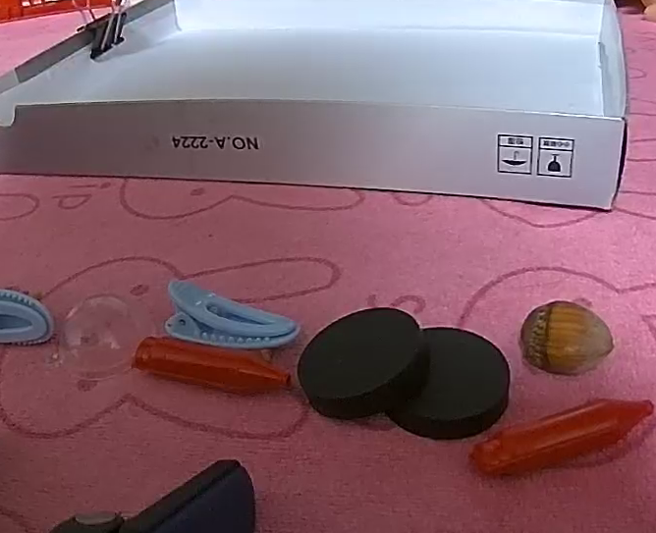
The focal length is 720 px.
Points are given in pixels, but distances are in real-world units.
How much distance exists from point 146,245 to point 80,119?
0.08m

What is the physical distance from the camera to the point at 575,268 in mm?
222

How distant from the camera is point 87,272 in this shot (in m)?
0.25

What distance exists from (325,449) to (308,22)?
14.08 inches

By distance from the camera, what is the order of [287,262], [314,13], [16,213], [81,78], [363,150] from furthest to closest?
1. [314,13]
2. [81,78]
3. [16,213]
4. [363,150]
5. [287,262]

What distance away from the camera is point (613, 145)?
0.23m

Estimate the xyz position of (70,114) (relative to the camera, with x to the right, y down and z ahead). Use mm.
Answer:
(-111, -63, 292)

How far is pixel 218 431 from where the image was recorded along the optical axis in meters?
0.18

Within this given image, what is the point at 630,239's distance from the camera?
234 millimetres

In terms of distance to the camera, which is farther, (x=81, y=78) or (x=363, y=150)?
(x=81, y=78)

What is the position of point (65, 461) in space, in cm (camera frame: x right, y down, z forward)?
(-6.9, 4.8, 17.6)

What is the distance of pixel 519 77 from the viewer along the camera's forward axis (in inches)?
14.15

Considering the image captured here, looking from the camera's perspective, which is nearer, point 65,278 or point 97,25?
point 65,278

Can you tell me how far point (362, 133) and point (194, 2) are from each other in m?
0.29

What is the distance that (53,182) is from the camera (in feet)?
1.02

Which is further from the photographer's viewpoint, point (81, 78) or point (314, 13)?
point (314, 13)

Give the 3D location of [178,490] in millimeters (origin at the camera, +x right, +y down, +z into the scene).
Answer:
(-27, 38, 121)

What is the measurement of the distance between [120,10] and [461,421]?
36.6 cm

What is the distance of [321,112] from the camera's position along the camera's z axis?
0.26m

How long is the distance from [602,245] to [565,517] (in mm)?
114

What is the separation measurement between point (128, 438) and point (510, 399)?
0.10 meters

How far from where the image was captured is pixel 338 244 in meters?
0.24

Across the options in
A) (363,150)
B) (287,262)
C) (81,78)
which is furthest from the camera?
(81,78)
